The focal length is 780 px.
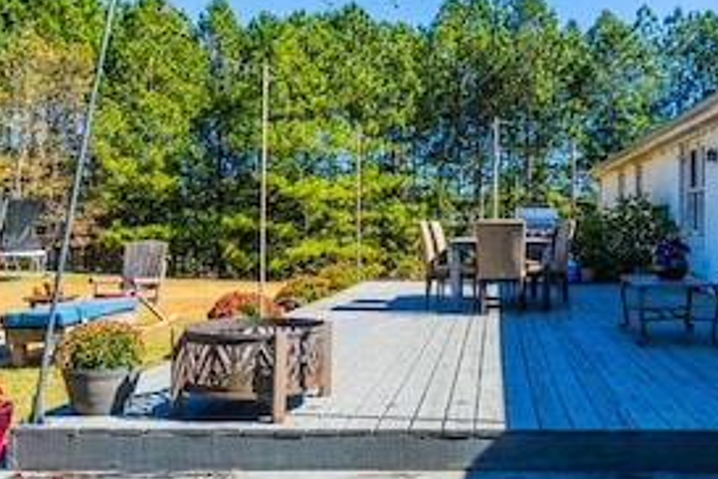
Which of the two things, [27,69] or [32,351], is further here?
[27,69]

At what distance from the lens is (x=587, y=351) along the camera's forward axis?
5272 millimetres

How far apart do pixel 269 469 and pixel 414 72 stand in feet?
66.9

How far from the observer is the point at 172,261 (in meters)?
20.1

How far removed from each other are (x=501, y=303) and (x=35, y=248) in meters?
13.2

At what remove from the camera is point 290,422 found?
12.0ft

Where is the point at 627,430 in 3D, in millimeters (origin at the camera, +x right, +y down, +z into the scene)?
(1168, 828, 3256)

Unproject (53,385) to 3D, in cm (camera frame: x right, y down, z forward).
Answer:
(-225, 111, 641)

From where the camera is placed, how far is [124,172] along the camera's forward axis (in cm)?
1947

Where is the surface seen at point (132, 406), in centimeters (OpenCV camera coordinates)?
(-109, 83, 415)

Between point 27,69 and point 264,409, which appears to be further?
point 27,69

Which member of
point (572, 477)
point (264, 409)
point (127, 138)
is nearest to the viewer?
point (572, 477)

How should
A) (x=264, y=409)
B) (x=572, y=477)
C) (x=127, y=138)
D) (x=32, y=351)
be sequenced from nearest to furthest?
(x=572, y=477)
(x=264, y=409)
(x=32, y=351)
(x=127, y=138)

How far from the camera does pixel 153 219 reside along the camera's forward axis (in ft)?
65.8

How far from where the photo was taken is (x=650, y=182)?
13704 millimetres

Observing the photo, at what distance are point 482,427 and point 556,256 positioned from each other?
15.6 feet

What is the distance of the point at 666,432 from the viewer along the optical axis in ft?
10.6

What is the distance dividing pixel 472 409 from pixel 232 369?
3.67 feet

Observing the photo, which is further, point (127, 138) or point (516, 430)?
point (127, 138)

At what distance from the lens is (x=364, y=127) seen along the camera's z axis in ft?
62.8

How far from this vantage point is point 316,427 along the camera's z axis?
11.6ft

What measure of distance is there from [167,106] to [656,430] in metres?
18.1

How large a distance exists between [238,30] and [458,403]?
2038cm
